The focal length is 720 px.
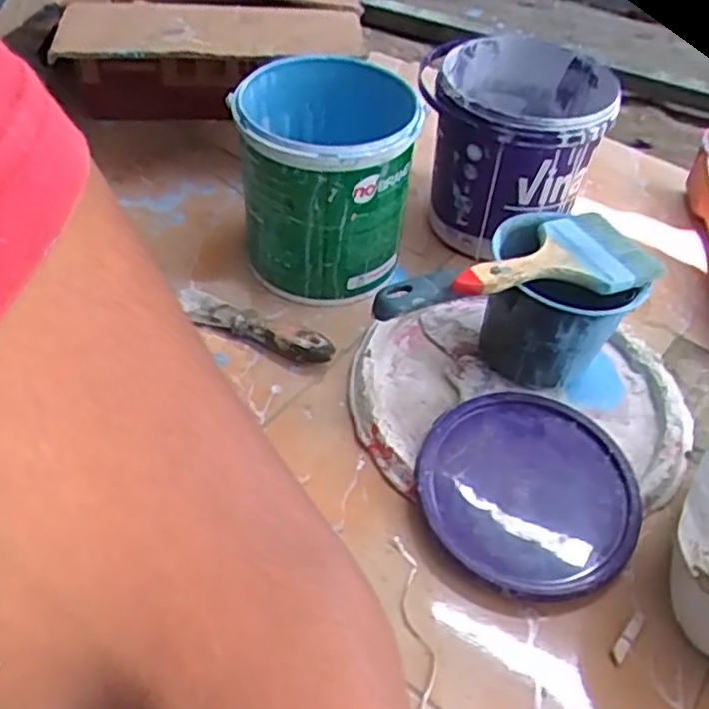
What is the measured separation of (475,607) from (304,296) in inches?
14.61

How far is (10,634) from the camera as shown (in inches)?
4.50

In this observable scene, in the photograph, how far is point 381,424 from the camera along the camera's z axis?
25.67 inches

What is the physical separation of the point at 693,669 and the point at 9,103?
58.2 cm

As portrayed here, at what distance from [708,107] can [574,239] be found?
56.8 centimetres

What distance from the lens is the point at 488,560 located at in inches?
22.59

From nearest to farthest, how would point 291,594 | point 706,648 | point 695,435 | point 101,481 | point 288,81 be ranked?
point 101,481, point 291,594, point 706,648, point 695,435, point 288,81

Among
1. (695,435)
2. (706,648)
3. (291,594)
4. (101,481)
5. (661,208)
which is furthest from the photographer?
(661,208)

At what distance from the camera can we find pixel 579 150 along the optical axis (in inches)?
28.41

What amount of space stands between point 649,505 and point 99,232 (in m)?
0.584

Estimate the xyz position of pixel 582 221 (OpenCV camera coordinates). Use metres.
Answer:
(0.213, -0.124, 0.675)

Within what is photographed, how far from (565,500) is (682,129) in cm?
70.7

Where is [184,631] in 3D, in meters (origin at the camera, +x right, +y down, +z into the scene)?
(-0.031, 0.050, 0.131)

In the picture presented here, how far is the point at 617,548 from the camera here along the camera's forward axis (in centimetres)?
57.5

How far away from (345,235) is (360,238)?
0.019 meters

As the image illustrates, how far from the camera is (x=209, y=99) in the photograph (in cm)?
98.1

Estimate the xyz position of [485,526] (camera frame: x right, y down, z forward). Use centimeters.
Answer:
(10.6, 13.9, 58.4)

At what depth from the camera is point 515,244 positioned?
67.3cm

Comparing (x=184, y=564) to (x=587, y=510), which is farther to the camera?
(x=587, y=510)

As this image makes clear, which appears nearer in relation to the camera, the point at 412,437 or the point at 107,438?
the point at 107,438

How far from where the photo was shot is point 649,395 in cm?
70.4

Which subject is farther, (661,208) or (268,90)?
(661,208)

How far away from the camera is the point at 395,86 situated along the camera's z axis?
2.528 ft
